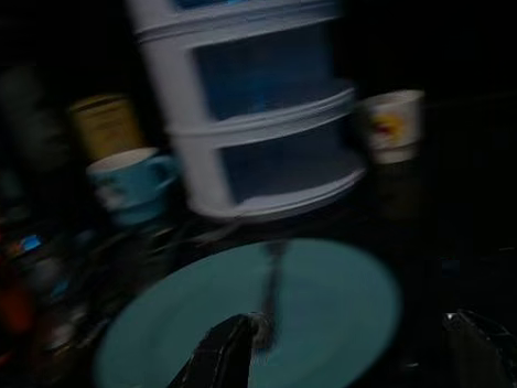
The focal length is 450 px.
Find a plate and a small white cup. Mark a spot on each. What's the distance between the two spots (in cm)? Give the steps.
Plate: at (338, 306), depth: about 33.8 cm
Small white cup: at (392, 116), depth: about 58.6 cm
Gap in the image plane: about 23.5 cm
Depth gap = 58.6 - 33.8 = 24.8 cm
Straight-line distance = sqrt(gap in the image plane^2 + depth gap^2) = sqrt(23.5^2 + 24.8^2) = 34.2 cm
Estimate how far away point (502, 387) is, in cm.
8.2
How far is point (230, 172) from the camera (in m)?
0.527
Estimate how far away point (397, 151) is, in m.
0.609
